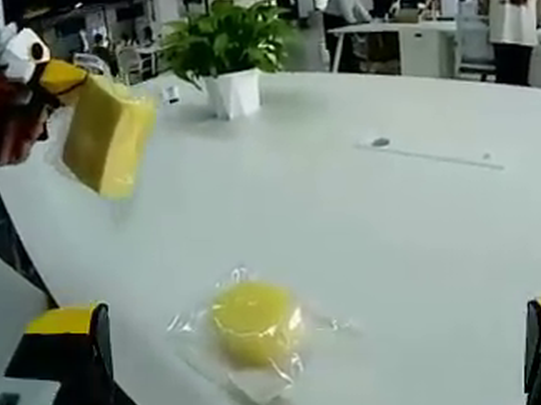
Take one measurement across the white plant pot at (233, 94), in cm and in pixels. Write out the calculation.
True span ≈ 14.3 cm
Edges: (208, 100), (259, 90)
Apparent span = sqrt((259 - 208)^2 + (100 - 90)^2) = 52 px
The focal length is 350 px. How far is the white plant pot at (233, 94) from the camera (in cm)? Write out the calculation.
Distance from the camera = focal length * true span / apparent span = 350 * 14.3 / 52 = 96.2 cm
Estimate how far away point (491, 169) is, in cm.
53.8
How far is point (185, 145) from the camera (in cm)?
78.8
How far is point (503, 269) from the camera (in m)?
0.335
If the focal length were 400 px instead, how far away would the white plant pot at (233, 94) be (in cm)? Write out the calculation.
Distance from the camera = focal length * true span / apparent span = 400 * 14.3 / 52 = 110.0 cm
